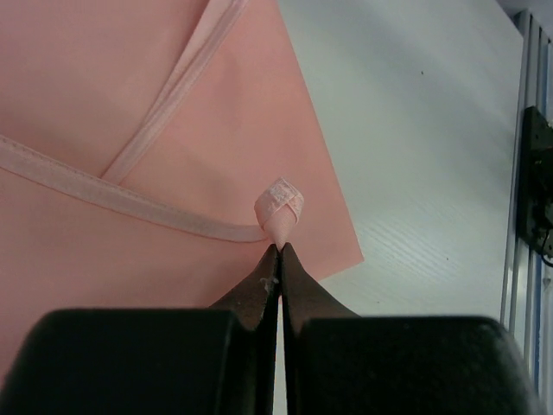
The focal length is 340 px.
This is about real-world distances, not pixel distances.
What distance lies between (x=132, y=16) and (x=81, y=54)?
0.129ft

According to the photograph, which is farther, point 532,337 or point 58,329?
point 532,337

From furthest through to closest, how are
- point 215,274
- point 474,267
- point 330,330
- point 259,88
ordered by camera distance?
point 474,267
point 259,88
point 215,274
point 330,330

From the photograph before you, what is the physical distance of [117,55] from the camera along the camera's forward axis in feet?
0.593

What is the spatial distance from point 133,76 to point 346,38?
0.617 feet

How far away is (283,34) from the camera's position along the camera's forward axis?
0.248m

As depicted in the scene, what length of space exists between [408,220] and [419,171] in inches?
2.06

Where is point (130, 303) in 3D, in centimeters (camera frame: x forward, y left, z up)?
(15.8, 7.1, -4.5)

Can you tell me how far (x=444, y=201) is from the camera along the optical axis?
320 millimetres

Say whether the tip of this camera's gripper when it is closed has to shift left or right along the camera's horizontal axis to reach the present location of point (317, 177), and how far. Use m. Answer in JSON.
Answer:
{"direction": "right", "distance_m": 0.027}

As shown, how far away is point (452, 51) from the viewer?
15.32 inches

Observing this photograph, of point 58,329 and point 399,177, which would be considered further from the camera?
point 399,177

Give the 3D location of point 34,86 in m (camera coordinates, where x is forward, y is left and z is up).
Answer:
(0.157, 0.116, 0.058)

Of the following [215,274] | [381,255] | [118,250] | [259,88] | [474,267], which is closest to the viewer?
[118,250]

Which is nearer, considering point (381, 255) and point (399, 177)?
point (381, 255)

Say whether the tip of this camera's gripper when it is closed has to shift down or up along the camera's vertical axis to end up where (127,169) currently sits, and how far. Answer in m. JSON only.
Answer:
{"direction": "up", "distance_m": 0.038}

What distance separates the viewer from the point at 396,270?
265 millimetres

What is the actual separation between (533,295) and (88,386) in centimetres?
45.9

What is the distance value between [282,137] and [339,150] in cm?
5.1

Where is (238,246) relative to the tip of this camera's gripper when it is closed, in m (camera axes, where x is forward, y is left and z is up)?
(0.045, 0.023, -0.003)

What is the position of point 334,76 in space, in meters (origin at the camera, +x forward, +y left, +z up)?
(0.271, -0.043, 0.106)

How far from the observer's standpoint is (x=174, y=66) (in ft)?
0.647

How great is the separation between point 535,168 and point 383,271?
0.963 feet

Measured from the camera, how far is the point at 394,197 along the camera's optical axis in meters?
0.281

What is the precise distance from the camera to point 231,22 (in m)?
0.223

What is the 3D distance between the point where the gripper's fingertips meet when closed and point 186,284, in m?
0.057

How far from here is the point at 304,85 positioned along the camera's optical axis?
24.9cm
